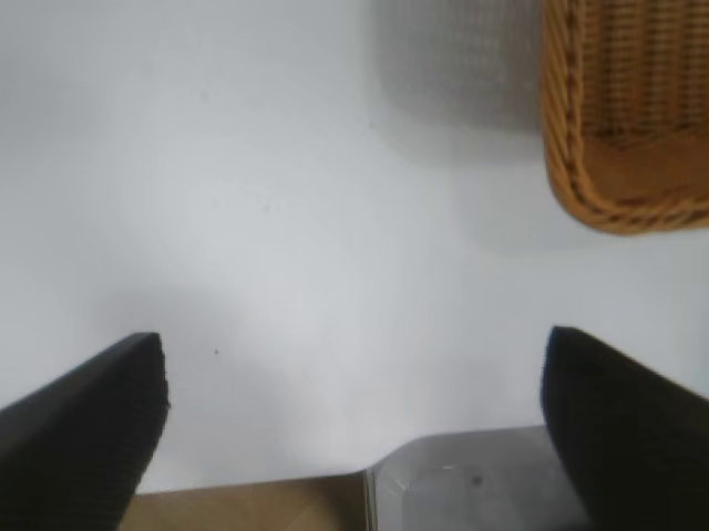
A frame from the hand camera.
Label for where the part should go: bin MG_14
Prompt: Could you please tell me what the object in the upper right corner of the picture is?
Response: A brown woven basket

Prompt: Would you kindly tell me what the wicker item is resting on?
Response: A white surface

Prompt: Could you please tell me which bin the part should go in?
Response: The part should go in bin MG_14.

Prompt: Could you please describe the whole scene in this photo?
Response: A brown woven basket sits on a plain white surface, partly cut off at the upper right. Two dark gripper fingers reach in from the lower left and lower right corners. Beyond the edge of the white surface, a brown area and a greyish, shiny-looking shape can be seen at the bottom.

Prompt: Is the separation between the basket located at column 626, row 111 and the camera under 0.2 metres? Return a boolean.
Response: false

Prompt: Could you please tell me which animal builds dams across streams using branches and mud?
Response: A beaver

